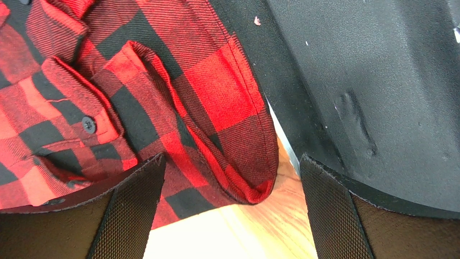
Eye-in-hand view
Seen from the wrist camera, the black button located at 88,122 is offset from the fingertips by 10 cm to the left.
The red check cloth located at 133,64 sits 8 cm from the gripper's fingertips.
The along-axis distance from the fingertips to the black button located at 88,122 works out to 2 cm.
